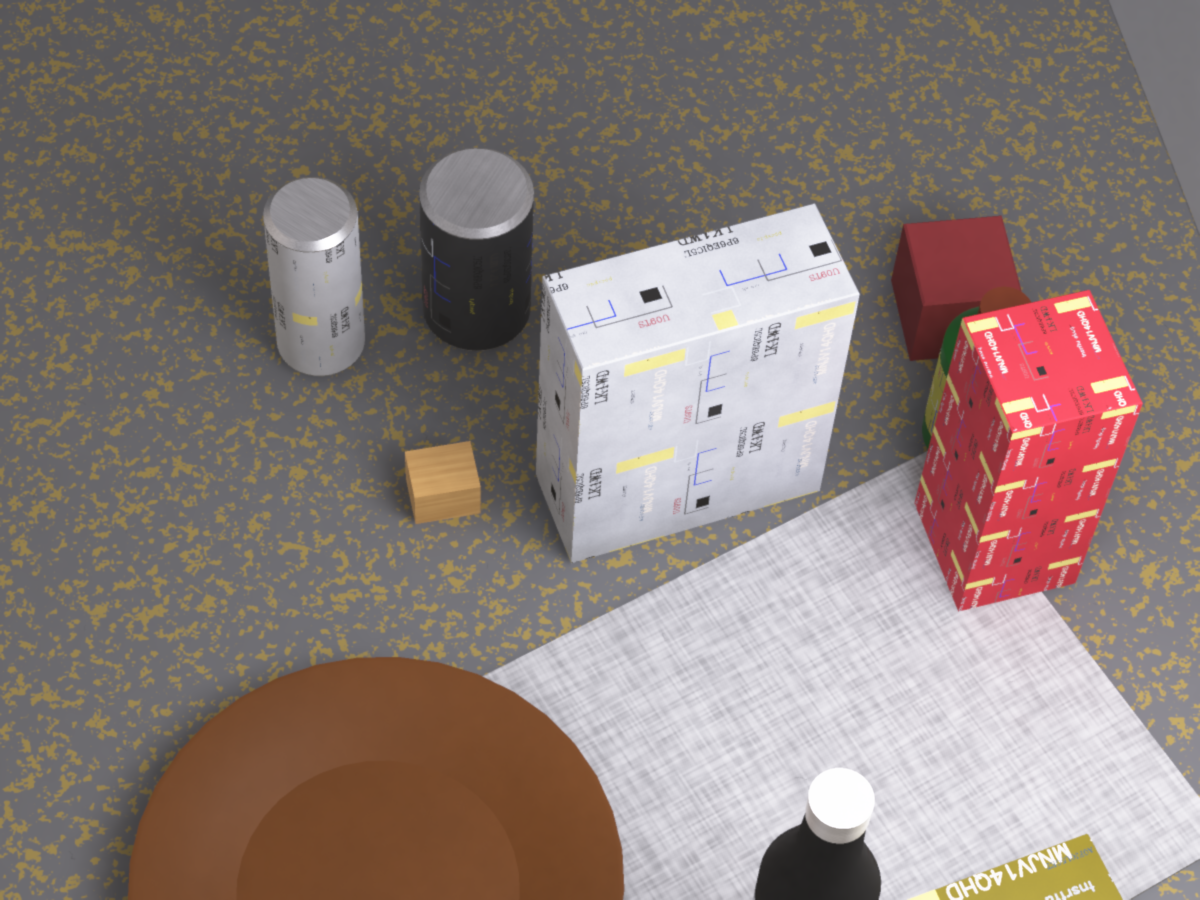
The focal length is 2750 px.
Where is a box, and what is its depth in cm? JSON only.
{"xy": [1025, 448], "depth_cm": 143.6}
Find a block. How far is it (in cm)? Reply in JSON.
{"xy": [443, 482], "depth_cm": 158.3}
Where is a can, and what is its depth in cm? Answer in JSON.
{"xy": [315, 275], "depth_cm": 156.2}
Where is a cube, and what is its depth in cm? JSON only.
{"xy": [947, 276], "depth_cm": 163.6}
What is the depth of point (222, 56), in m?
1.783
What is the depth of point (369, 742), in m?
1.514
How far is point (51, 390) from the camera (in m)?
1.641
